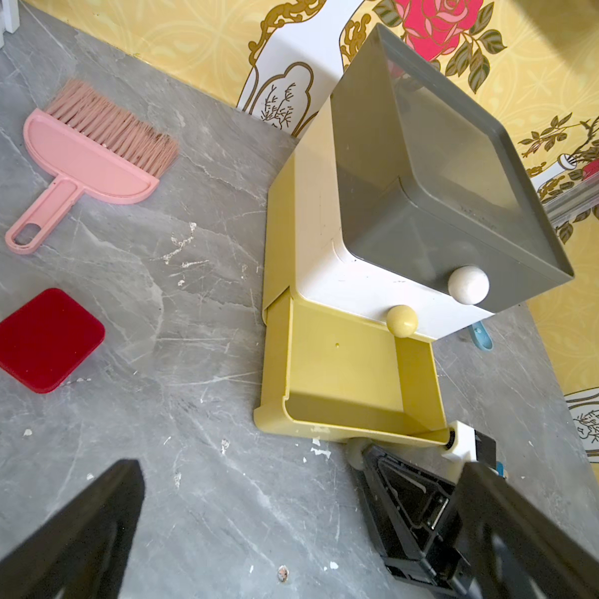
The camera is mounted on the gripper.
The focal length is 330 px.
- Check whether the pale knob @ x=355, y=455 sits less than 12 cm away from the jaw tips. (Y/N)
- N
- Do I correct left or right to get aligned with the pulled-out bottom drawer @ x=336, y=373?
- I'm going with right.
- In this picture, how far from the camera is the pulled-out bottom drawer @ x=336, y=373 in cm?
- I'd estimate 38.1 cm.
